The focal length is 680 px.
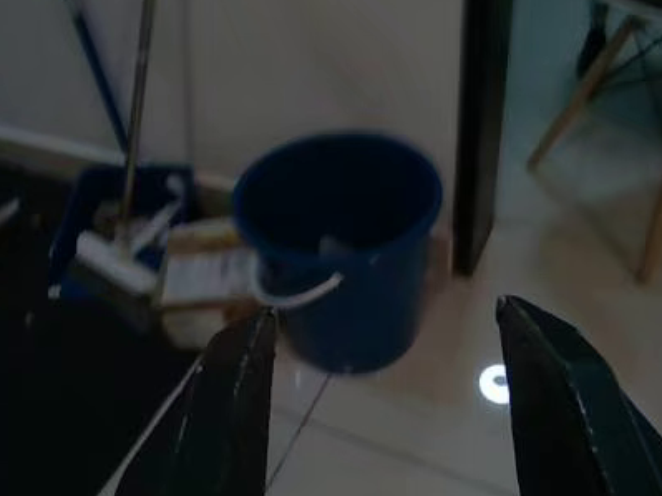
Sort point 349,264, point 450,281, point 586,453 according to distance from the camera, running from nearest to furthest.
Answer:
point 586,453
point 349,264
point 450,281

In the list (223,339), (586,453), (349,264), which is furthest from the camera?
(349,264)

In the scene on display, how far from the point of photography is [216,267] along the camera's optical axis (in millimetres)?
1071

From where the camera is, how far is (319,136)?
102.8 centimetres

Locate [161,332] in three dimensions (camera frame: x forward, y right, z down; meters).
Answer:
(1.142, -0.285, 0.143)

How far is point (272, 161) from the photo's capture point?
101.0 centimetres

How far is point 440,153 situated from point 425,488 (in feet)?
1.574

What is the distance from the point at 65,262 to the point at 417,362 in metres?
0.684

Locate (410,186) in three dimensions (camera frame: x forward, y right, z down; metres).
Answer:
(1.021, 0.121, -0.093)

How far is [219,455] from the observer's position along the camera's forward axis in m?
0.074

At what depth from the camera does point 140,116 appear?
3.392ft

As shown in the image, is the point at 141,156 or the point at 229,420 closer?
the point at 229,420

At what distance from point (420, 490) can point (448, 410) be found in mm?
130

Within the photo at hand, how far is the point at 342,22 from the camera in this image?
3.075 feet

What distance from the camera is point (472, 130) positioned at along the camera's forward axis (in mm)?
973

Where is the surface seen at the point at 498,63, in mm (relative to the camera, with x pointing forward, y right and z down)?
(971, 243, -266)

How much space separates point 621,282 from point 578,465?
1.150m

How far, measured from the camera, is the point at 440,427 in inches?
38.18

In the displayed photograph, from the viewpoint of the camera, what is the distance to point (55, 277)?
124.5 cm

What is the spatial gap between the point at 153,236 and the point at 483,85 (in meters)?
0.675

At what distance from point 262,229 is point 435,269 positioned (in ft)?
1.118

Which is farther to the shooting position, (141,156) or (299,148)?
(141,156)

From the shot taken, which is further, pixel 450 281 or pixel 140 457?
pixel 450 281
